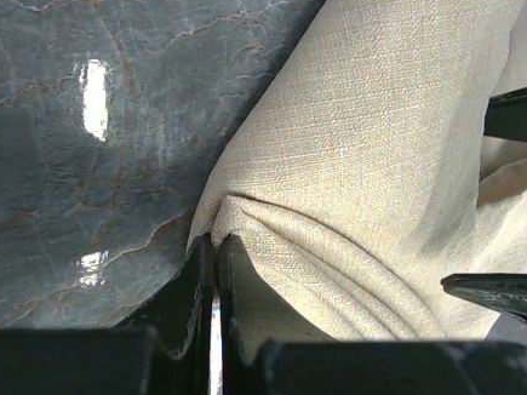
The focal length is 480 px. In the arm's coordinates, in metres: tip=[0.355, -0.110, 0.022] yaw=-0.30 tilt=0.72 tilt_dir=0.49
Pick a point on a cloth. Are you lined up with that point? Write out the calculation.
Cloth: at (376, 137)
Going straight down, the gripper lands at: (197, 229)
Error right in the picture ≈ 0.050 m
Error up in the picture ≈ 0.030 m
Picture right, in the arm's axes = (cos(yaw), sin(yaw)) = (cos(-0.30), sin(-0.30)) = (0.955, -0.296)
Picture up, in the arm's axes = (-sin(yaw), cos(yaw)) = (0.296, 0.955)
Move = error right * picture right + error up * picture up = 0.050 * (0.955, -0.296) + 0.030 * (0.296, 0.955) = (0.057, 0.014) m
New position = tip + move = (0.355, -0.110) + (0.057, 0.014) = (0.412, -0.096) m
Distance to move = sqrt(0.057^2 + 0.014^2) = 0.059 m
Lined up (within 0.02 m)? 0.059 >= 0.02, so no
